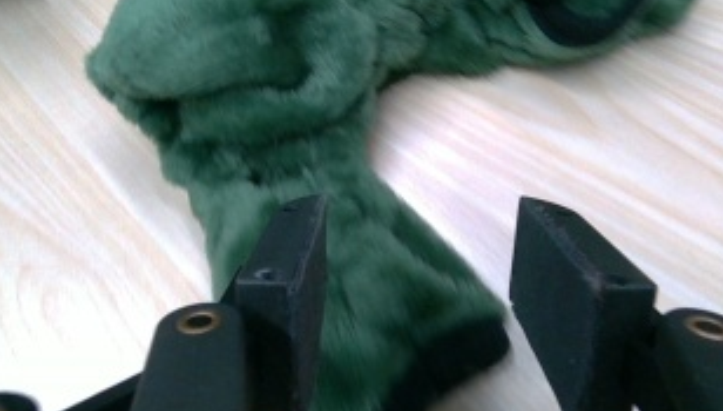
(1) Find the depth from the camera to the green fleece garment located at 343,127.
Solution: 6.5 inches
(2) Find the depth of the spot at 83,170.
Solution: 7.5 inches
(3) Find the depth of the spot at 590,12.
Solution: 6.9 inches
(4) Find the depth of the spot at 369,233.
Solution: 5.6 inches
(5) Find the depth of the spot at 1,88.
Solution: 8.6 inches
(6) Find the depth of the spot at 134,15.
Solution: 6.2 inches
